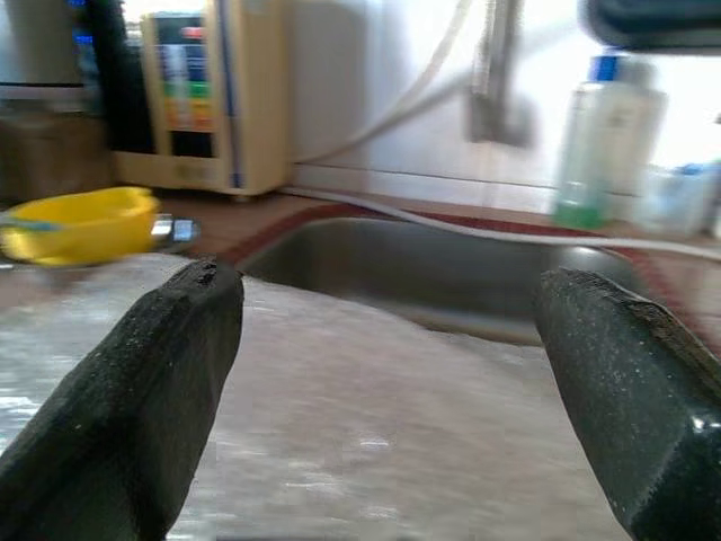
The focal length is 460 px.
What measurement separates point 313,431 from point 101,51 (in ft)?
1.973

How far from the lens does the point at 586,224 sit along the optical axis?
21.99 inches

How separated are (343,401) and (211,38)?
0.487m

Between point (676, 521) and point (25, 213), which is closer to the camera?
point (676, 521)

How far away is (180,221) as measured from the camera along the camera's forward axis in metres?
0.431

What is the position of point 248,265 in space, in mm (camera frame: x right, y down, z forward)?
(-116, 2, 482)

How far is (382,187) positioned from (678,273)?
39.6 centimetres

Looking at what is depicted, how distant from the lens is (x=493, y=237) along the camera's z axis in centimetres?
56.1

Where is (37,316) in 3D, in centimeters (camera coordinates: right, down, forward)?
(-19.6, 3.3, 27.6)

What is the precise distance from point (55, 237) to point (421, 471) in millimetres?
317

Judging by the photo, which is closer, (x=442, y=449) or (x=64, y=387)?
(x=64, y=387)

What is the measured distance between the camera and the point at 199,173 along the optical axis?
23.13 inches

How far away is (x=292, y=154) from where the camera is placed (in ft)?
2.348

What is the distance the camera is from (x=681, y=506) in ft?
0.195

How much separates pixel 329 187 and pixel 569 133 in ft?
1.150

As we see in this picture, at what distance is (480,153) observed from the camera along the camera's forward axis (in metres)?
0.630

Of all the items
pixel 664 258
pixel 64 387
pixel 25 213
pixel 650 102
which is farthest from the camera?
pixel 650 102

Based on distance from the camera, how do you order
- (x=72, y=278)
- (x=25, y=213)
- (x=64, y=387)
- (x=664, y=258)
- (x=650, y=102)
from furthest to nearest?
(x=650, y=102) > (x=664, y=258) > (x=25, y=213) > (x=72, y=278) > (x=64, y=387)

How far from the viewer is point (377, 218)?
2.014ft

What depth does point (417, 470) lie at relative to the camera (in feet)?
0.560

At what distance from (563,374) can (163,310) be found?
2.96 inches

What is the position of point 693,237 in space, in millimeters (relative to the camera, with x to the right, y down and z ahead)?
(398, -31, 526)

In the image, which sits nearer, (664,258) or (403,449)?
(403,449)
